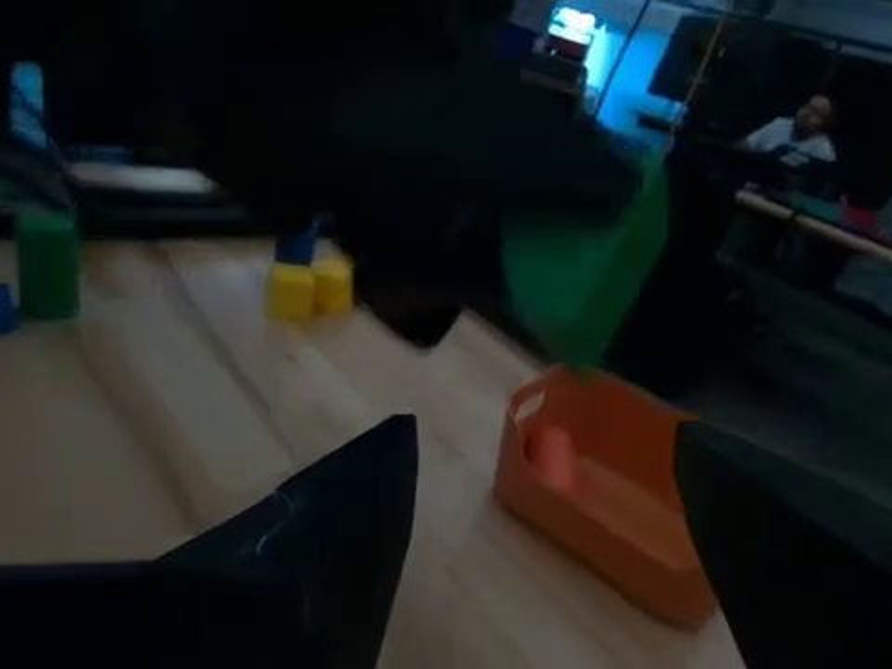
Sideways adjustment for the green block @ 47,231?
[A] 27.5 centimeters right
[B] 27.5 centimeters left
B
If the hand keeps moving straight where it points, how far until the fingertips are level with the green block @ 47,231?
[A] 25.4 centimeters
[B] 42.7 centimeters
A
